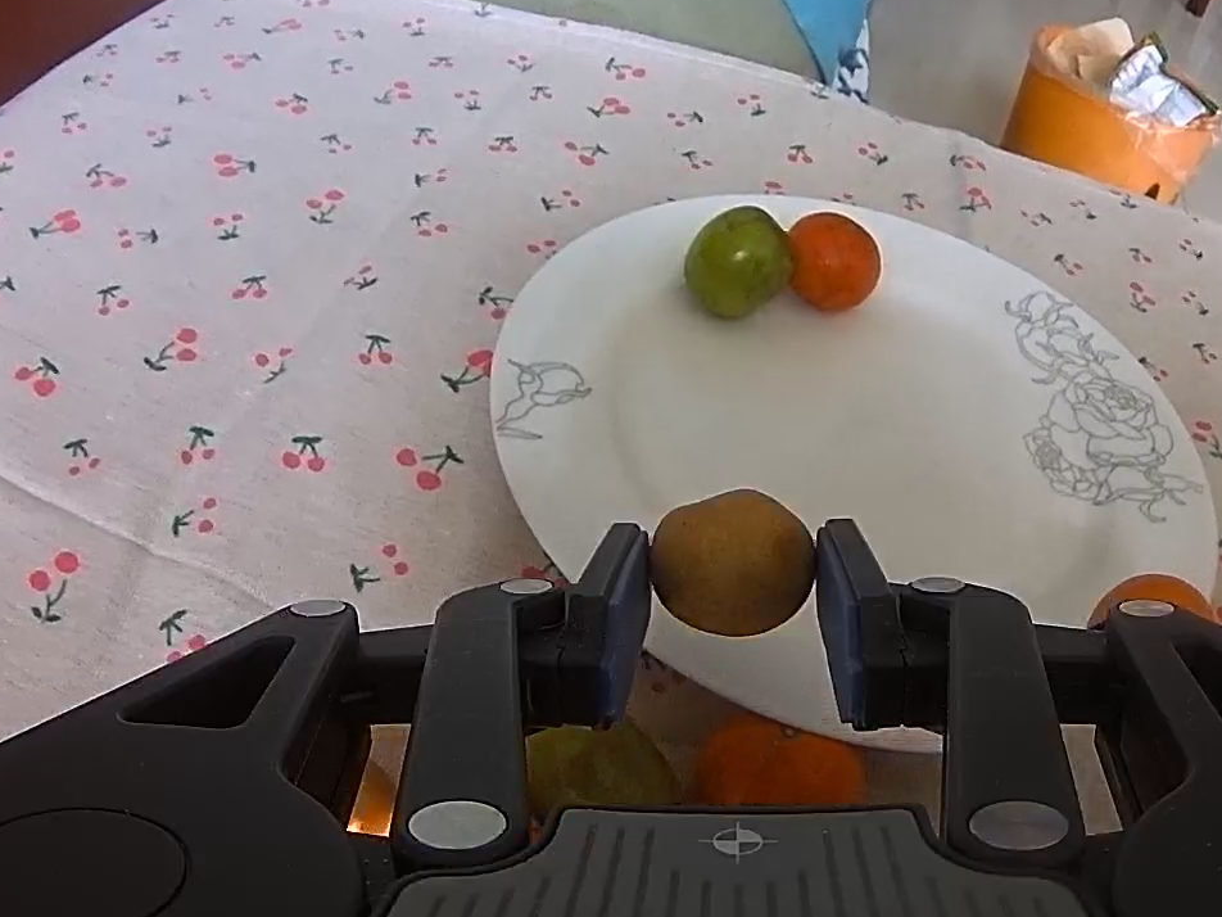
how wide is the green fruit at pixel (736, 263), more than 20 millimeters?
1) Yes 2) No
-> 1)
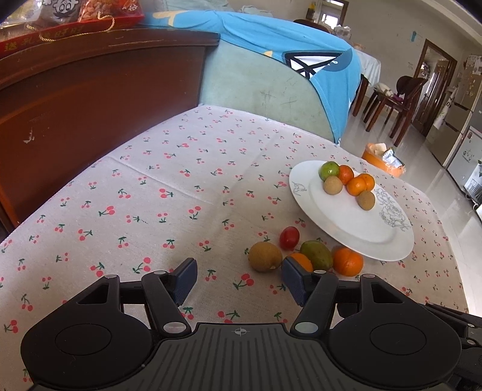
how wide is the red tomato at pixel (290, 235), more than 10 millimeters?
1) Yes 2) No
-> 1)
